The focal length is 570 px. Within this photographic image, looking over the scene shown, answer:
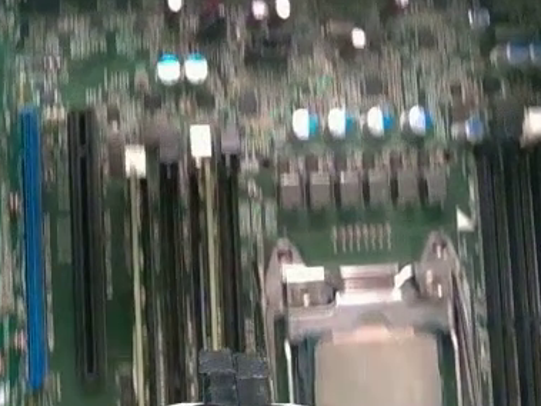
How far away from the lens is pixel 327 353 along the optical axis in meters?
0.199

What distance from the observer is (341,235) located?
206 mm

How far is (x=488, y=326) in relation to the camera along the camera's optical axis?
0.216 m

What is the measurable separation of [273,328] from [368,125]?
0.254ft

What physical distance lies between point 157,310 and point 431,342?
9.4 centimetres

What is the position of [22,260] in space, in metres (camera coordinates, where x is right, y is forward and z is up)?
(-0.077, 0.170, -0.018)

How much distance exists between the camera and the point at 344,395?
0.200 m

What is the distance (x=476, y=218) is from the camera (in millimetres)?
216

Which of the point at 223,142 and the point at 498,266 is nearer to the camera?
the point at 223,142

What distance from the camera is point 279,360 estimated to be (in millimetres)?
201

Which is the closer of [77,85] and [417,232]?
[77,85]

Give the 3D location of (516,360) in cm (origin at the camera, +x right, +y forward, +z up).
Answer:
(8.6, 21.6, -5.5)

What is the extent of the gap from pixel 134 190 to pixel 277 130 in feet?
0.186

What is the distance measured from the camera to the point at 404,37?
0.210 metres

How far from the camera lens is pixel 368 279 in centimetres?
20.4

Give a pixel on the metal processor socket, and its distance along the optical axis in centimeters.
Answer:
(363, 309), 20.2 centimeters
